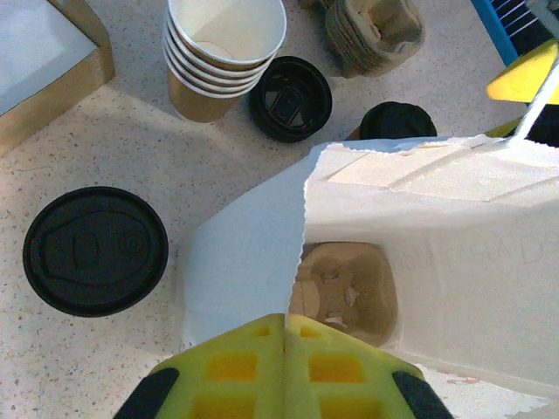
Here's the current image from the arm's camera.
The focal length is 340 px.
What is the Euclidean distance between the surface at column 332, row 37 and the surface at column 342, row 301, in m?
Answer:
0.308 m.
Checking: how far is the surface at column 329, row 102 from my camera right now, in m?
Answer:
0.384 m.
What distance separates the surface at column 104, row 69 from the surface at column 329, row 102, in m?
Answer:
0.232 m.
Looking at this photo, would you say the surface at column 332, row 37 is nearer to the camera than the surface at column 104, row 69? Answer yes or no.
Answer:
No.
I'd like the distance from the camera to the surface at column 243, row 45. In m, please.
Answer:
0.311 m.
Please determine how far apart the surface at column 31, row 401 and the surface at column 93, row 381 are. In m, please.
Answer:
0.044 m.
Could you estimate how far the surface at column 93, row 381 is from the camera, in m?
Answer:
0.289 m.
